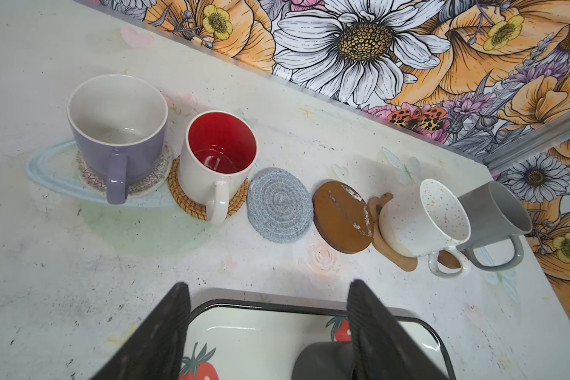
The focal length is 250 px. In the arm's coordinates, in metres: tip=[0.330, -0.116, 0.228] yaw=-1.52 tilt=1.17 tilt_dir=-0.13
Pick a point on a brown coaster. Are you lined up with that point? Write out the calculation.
Brown coaster: pixel (344, 223)
Where the gripper would land if lowered straight down: (181, 343)
Error right in the image ≈ 0.212 m
Error up in the image ≈ 0.143 m
Image right, in the arm's axes = (cos(yaw), sin(yaw)) = (cos(-1.52), sin(-1.52)) = (0.051, -0.999)
Image up, in the arm's axes = (-sin(yaw), cos(yaw)) = (0.999, 0.051)
Move = error right × image right + error up × image up = 0.212 × (0.051, -0.999) + 0.143 × (0.999, 0.051) = (0.154, -0.204) m
Target = tip + move = (0.330, -0.116) + (0.154, -0.204) = (0.484, -0.320) m
Length of the move = √(0.154² + (-0.204)²) = 0.256 m
Lined up (within 0.02 m)? 0.256 ≥ 0.02, so no
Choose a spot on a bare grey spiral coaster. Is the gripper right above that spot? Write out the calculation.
Bare grey spiral coaster: pixel (278, 197)
Where the gripper would land if lowered straight down: (181, 343)
Error right in the image ≈ 0.103 m
Error up in the image ≈ 0.167 m
Image right, in the arm's axes = (cos(yaw), sin(yaw)) = (cos(-1.52), sin(-1.52)) = (0.051, -0.999)
Image up, in the arm's axes = (-sin(yaw), cos(yaw)) = (0.999, 0.051)
Move = error right × image right + error up × image up = 0.103 × (0.051, -0.999) + 0.167 × (0.999, 0.051) = (0.172, -0.094) m
Target = tip + move = (0.330, -0.116) + (0.172, -0.094) = (0.502, -0.210) m
Length of the move = √(0.172² + (-0.094)²) = 0.196 m
Lined up (within 0.02 m)? 0.196 ≥ 0.02, so no
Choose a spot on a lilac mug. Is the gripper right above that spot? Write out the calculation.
Lilac mug: pixel (117, 110)
Where the gripper would land if lowered straight down: (181, 343)
Error right in the image ≈ -0.124 m
Error up in the image ≈ 0.207 m
Image right, in the arm's axes = (cos(yaw), sin(yaw)) = (cos(-1.52), sin(-1.52)) = (0.051, -0.999)
Image up, in the arm's axes = (-sin(yaw), cos(yaw)) = (0.999, 0.051)
Move = error right × image right + error up × image up = -0.124 × (0.051, -0.999) + 0.207 × (0.999, 0.051) = (0.200, 0.134) m
Target = tip + move = (0.330, -0.116) + (0.200, 0.134) = (0.530, 0.018) m
Length of the move = √(0.200² + 0.134²) = 0.241 m
Lined up (within 0.02 m)? 0.241 ≥ 0.02, so no
